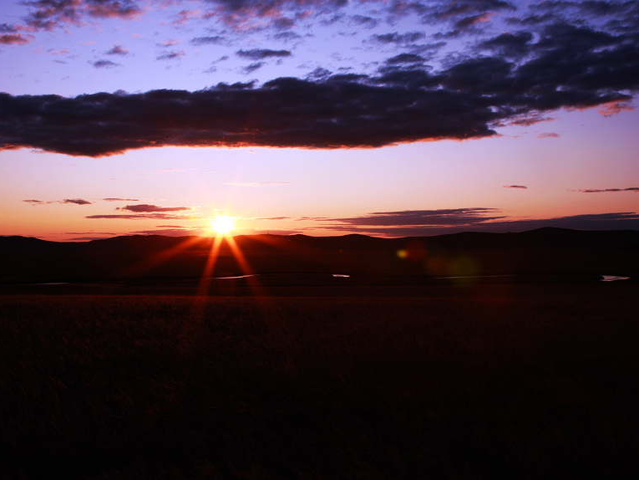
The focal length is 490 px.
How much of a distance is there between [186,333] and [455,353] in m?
6.52

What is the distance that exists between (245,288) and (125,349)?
38771mm

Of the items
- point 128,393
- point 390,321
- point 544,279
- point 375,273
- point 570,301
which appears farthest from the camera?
point 375,273

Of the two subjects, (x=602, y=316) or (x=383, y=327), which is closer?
(x=383, y=327)

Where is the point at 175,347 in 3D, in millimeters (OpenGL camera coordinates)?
(-2947, -2204, -9930)

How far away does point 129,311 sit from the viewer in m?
17.3

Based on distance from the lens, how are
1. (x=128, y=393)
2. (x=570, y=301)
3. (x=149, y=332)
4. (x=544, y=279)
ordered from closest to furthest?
(x=128, y=393)
(x=149, y=332)
(x=570, y=301)
(x=544, y=279)

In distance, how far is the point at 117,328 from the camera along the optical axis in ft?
40.7

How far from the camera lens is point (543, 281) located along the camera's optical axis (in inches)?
2125

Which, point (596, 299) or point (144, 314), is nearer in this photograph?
point (144, 314)

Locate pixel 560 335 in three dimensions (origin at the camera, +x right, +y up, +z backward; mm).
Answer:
(5864, -2331, -12126)

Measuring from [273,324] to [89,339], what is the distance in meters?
5.27

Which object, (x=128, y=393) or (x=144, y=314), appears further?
(x=144, y=314)

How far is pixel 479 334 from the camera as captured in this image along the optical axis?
12.0 m

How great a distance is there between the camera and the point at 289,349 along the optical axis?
384 inches

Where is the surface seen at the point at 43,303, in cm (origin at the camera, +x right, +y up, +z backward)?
(-1187, -272, -2060)

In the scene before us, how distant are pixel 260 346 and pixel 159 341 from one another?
89.9 inches

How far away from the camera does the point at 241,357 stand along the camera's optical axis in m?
9.07

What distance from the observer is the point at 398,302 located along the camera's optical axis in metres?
25.7

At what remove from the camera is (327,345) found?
403 inches

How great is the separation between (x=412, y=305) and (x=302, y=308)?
5.96 metres

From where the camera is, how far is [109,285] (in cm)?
5286

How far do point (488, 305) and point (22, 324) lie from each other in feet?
61.1
